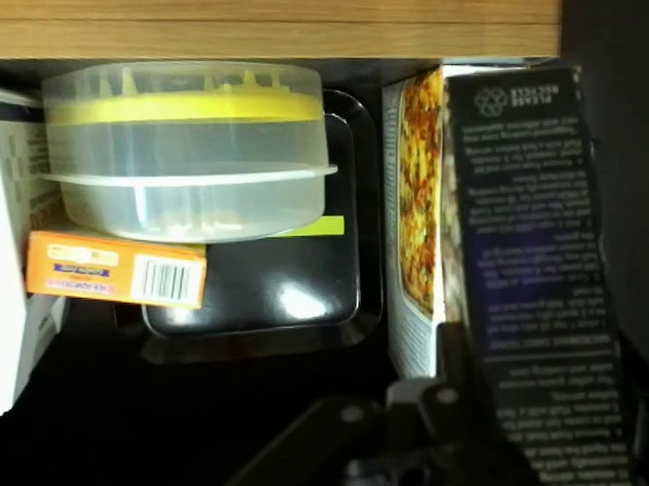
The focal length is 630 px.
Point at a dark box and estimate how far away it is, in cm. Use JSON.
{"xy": [531, 236], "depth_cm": 14.3}
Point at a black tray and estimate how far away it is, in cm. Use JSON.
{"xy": [299, 278], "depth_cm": 64.4}
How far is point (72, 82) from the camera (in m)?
0.373
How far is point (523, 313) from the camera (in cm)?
13.9
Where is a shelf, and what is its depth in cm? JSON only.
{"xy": [211, 27], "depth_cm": 34.3}
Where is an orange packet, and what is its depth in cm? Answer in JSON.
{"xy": [118, 270], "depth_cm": 40.1}
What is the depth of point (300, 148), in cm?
41.6
